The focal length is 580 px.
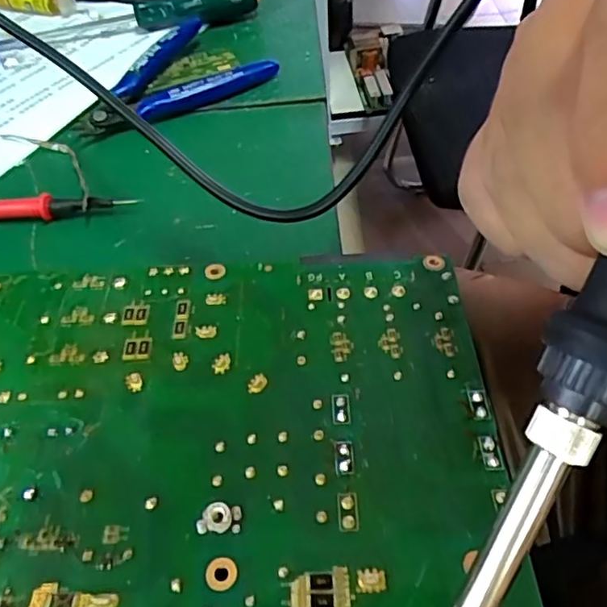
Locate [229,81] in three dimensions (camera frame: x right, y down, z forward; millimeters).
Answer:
(-44, -132, 340)

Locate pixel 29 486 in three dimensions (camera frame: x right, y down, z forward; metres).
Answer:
(-0.075, 0.050, 0.158)

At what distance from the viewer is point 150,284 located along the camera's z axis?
0.672 ft

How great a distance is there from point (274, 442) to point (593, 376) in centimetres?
8.7

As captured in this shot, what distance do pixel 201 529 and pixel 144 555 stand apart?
0.049 ft

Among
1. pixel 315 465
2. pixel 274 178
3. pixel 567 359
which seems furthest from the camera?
pixel 274 178

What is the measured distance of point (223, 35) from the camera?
0.399 m

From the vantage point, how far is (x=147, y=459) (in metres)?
0.163

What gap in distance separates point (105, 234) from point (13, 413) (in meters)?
0.126

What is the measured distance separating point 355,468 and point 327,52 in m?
1.494

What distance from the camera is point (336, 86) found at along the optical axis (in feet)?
4.634

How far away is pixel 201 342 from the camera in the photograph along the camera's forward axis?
188 millimetres

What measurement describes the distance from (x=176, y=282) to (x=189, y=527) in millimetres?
87

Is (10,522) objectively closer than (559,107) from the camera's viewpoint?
No

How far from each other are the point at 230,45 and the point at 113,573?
34.3 centimetres

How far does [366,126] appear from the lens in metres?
1.390

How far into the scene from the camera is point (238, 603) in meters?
0.138

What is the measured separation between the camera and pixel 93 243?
27.7 cm

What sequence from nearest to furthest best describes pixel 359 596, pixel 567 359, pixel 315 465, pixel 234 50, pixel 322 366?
pixel 567 359, pixel 359 596, pixel 315 465, pixel 322 366, pixel 234 50

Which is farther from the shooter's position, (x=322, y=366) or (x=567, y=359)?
(x=322, y=366)

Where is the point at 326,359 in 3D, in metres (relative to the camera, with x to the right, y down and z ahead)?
(0.007, 0.017, 0.182)

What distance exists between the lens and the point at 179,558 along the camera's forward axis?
5.70 inches

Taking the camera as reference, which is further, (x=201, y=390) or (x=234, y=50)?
(x=234, y=50)
